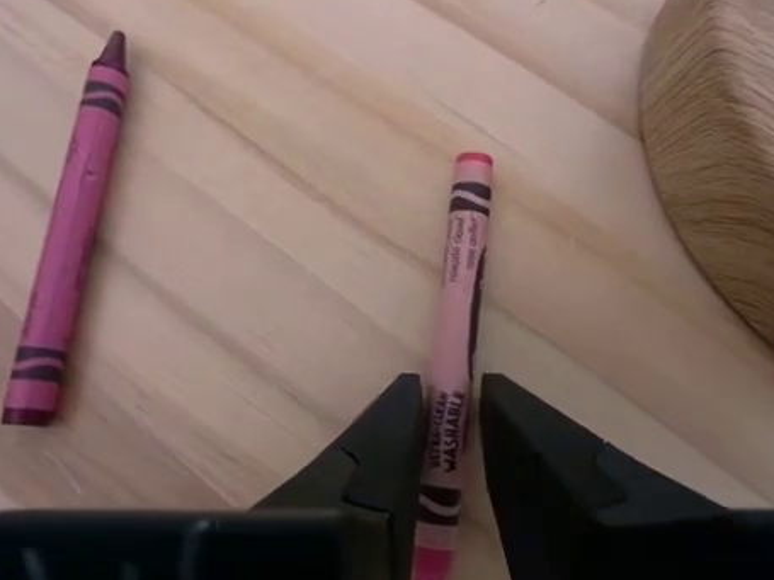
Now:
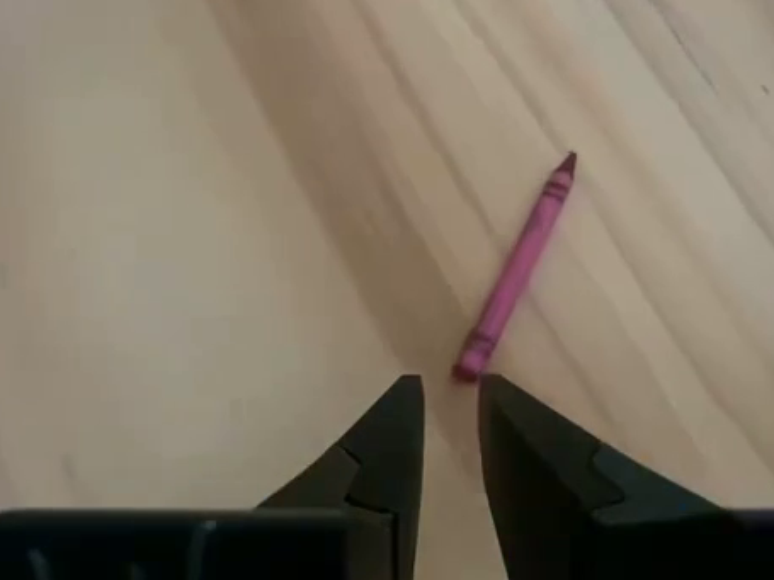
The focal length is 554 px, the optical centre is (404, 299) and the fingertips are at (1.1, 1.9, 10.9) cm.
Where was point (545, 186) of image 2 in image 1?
[85, 92]
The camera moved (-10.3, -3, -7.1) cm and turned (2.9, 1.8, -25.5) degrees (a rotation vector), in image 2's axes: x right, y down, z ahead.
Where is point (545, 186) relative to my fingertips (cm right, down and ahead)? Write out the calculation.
Match in image 1: (85, 92)
Lens distortion: small
Without the rotation = (85, 92) rotated by (-2.9, -1.8, 25.5) degrees = (184, 1)
Parallax in x = 184 − 545 = -361 px
Pixels from centre = 184 − 404 = -220 px
Depth = (focal length × move right − pixels from centre × move ahead) / parallax = (554 × (-10.3) − (-220) × (-7.1)) / (-361) = (-5706.2 − 1562) / (-361) = -7268.2 / (-361) = 20.1 cm
Right of the camera = (x − centre x) × depth / focal length = (545 − 404) × 20.1 / 554 = 5.1 cm
Down from the camera = (y − centre y) × depth / focal length = (186 − 299) × 20.1 / 554 = -4.1 cm
From the fingertips = (right, down, depth) − fingertips = (5.1, -4.1, 20.1) − (1.1, 1.9, 10.9) = (4.0, -6.0, 9.2) cm
Between the fingers? no
